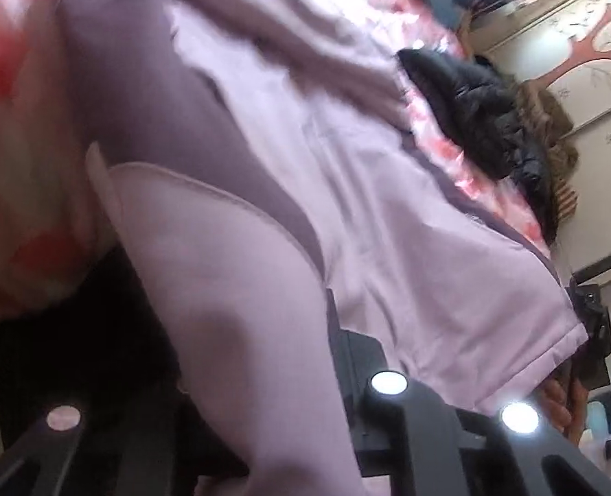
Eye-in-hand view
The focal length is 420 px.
Q1. How far is pixel <263, 380> from me, looking through this camera, in inches? Leave out the unit.
A1. 3.0

Q2. How far is pixel <226, 424> from me, looking through this camera, in inches? Leave out the unit.
A2. 2.9

Q3. How far is pixel <528, 82> from me, looking through this camera, in inches? Leave out the unit.
A3. 60.3

